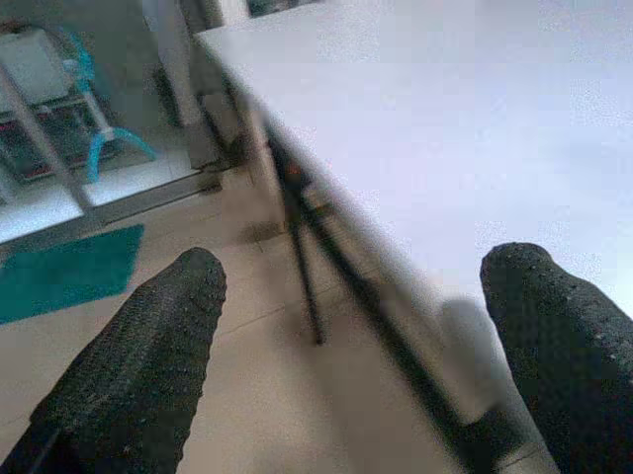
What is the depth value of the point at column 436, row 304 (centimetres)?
12.9 centimetres.

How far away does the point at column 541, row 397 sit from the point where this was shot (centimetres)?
7.4 centimetres.

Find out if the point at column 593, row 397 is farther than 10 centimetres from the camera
No.

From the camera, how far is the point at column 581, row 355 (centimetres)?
6.4 centimetres.

